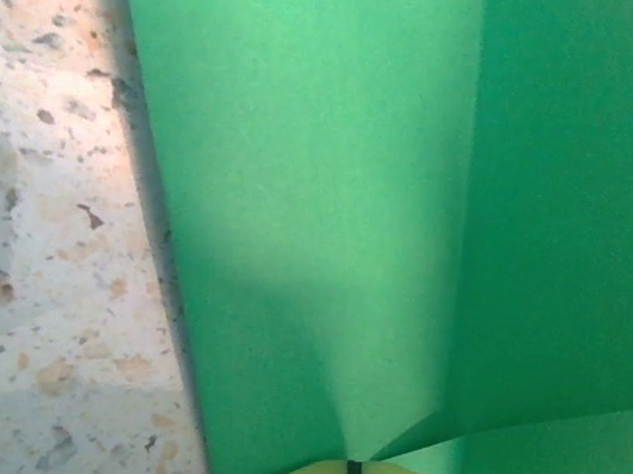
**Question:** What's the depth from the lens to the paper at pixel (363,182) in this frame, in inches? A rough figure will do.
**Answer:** 4 inches.

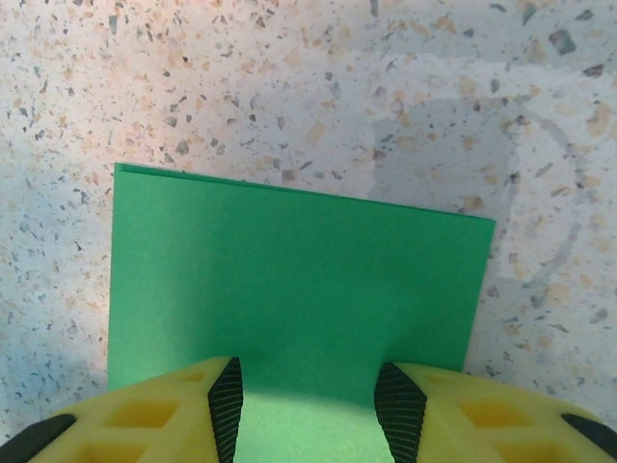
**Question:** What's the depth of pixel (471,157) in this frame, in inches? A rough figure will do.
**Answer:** 3 inches.

